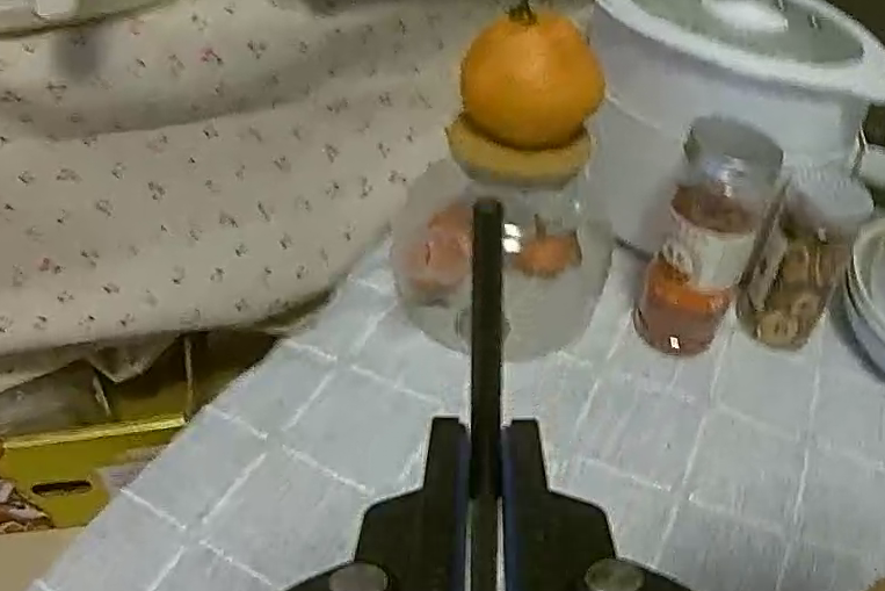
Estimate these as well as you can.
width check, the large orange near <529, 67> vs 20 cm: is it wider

no

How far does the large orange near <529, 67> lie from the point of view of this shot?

0.357 m

